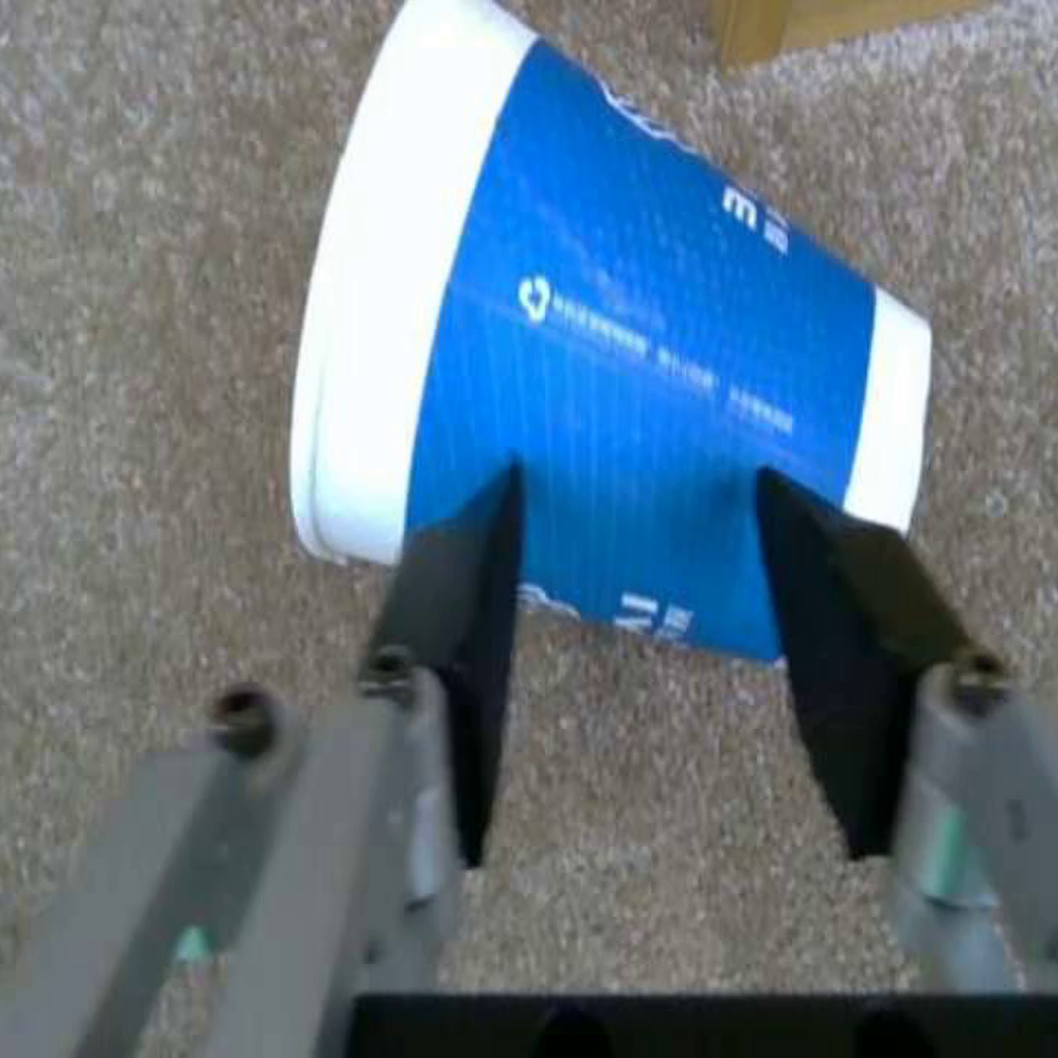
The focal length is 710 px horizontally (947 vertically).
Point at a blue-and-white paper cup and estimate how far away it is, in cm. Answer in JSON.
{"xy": [548, 291], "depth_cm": 12.2}
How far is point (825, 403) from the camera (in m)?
0.13
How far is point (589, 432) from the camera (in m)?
0.13
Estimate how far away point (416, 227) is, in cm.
11.8
